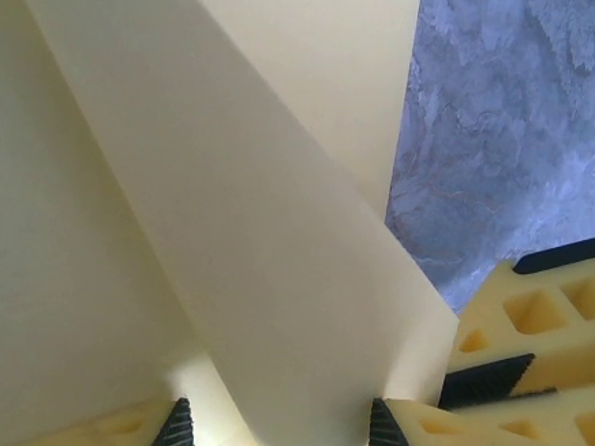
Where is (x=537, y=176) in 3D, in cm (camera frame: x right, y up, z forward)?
(8.9, 1.7, 20.2)

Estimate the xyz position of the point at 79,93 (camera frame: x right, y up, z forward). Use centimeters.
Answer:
(-2.6, 1.5, 6.2)

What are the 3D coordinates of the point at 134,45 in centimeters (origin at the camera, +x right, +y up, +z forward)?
(-2.0, 2.2, 6.4)

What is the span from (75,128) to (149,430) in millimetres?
43

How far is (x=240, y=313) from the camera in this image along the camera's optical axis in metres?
0.086

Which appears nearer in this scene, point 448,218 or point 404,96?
point 404,96

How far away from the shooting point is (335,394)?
0.334ft

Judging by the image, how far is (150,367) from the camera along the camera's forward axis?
3.37 inches

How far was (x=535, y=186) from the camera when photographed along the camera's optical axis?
20.6cm

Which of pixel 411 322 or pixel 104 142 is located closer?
pixel 104 142

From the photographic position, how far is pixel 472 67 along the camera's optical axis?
5.45 inches

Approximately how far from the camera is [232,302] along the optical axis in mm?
84

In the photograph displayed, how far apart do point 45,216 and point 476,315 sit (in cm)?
8.6

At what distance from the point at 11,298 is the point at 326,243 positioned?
1.91 inches

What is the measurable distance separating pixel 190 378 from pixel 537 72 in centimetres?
14.4

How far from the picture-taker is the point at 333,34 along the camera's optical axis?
9.5 centimetres

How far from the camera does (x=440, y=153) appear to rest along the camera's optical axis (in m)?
0.139

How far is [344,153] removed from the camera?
10.8cm

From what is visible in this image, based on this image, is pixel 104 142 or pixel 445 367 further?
pixel 445 367

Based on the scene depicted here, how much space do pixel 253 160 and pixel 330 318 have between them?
0.033 metres

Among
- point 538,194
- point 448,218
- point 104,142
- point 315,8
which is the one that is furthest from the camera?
point 538,194

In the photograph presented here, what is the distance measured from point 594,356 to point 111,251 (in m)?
0.090

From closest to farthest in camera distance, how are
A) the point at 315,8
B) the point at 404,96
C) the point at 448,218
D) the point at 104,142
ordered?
1. the point at 104,142
2. the point at 315,8
3. the point at 404,96
4. the point at 448,218
